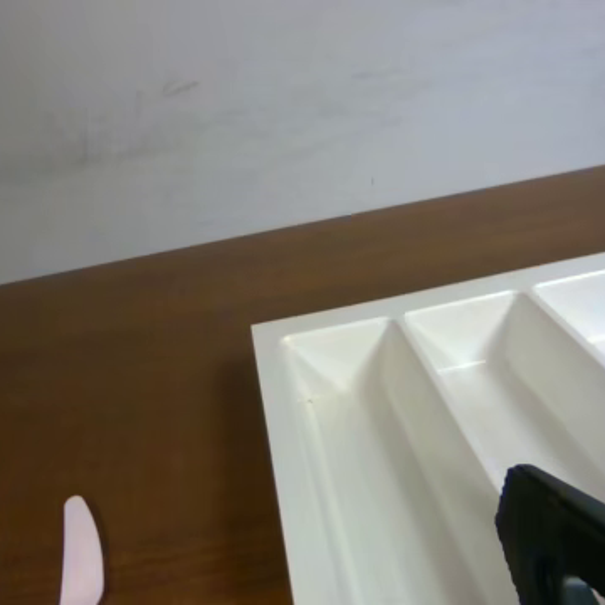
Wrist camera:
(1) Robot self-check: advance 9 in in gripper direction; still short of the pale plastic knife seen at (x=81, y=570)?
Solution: no
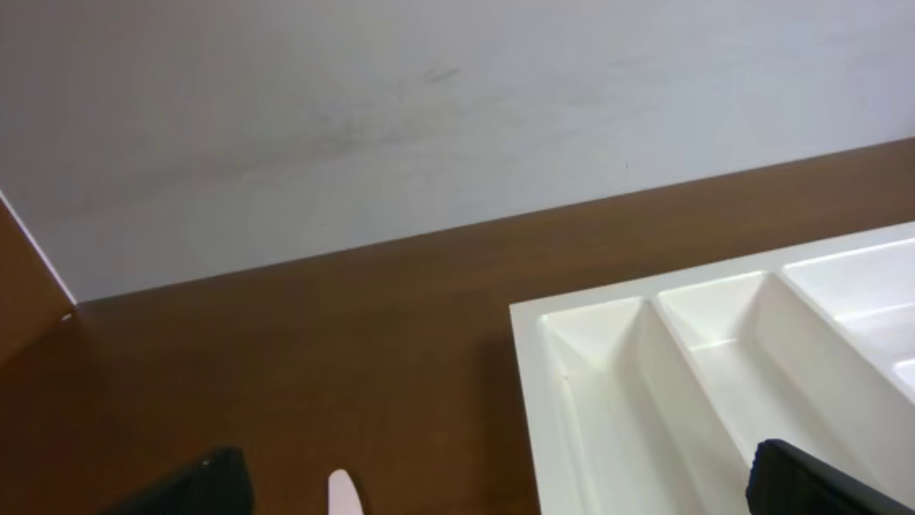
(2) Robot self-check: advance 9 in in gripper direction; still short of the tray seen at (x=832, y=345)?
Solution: no
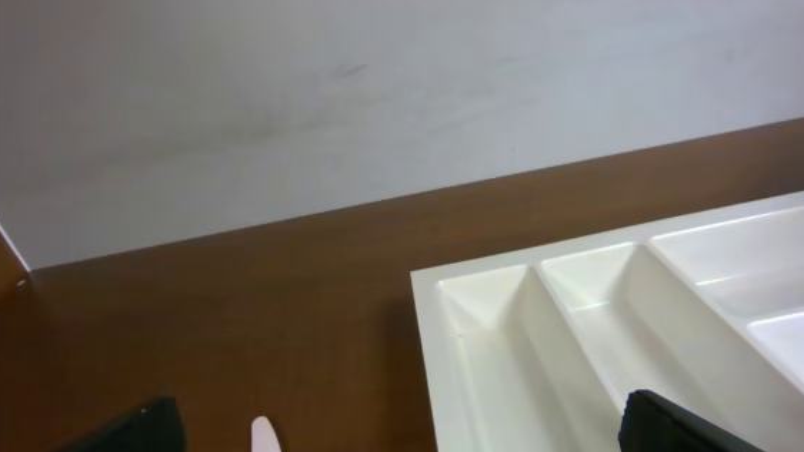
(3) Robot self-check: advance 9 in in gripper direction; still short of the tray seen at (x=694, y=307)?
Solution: no
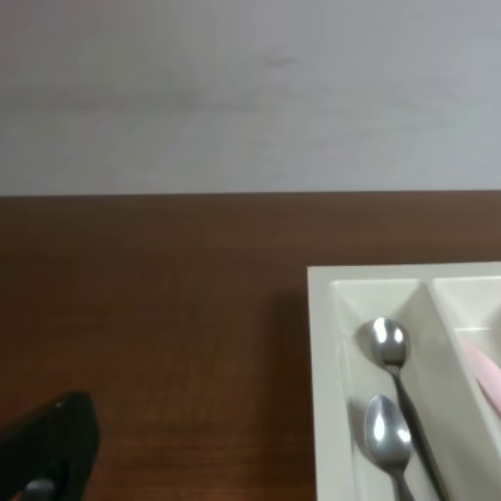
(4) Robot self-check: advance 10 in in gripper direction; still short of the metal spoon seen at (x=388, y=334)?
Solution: no
